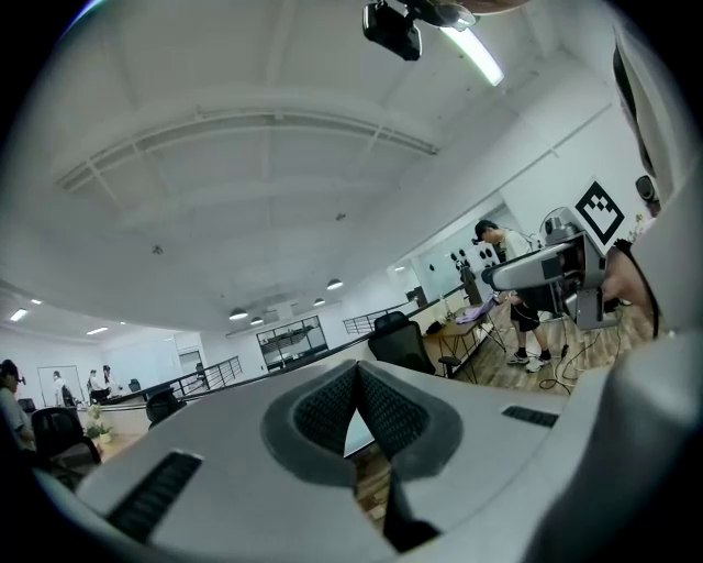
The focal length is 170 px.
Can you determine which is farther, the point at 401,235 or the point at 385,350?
the point at 401,235

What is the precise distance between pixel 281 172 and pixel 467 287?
378.4cm

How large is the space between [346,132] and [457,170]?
2006 millimetres

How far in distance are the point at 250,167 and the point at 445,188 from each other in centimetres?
328.5

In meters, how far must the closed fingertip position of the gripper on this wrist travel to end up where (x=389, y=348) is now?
1.53

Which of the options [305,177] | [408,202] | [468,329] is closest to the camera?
[468,329]

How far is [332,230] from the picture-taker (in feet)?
14.54

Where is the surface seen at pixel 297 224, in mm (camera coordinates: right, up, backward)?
(-1337, 1284, -3663)

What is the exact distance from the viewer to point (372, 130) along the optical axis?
1813 millimetres

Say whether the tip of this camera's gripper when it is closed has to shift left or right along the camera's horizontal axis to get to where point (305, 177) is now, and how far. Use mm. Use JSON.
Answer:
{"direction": "left", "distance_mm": 841}

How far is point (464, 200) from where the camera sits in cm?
243.6

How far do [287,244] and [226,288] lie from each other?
2775 millimetres

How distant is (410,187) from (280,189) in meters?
2.67

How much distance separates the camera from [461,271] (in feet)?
9.61

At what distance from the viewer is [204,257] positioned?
3152mm

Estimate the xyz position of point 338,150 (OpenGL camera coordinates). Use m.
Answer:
(-0.241, 2.022, -2.199)

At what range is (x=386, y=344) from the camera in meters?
1.50

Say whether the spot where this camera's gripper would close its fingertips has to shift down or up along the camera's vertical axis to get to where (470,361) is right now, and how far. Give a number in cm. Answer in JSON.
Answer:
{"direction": "down", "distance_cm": 112.6}

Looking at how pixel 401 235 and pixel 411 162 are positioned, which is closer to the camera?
pixel 411 162

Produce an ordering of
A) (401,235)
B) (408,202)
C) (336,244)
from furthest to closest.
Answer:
(336,244) > (401,235) > (408,202)

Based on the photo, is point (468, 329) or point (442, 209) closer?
point (468, 329)

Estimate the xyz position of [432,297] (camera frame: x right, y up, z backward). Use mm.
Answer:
(2716, -621, -5467)

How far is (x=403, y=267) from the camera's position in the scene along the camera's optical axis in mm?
5748

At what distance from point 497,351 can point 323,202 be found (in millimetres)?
4079

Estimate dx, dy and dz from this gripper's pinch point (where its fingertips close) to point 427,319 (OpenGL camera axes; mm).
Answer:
(920, -450, -1859)

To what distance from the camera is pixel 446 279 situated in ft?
17.01

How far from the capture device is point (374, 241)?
4844 mm
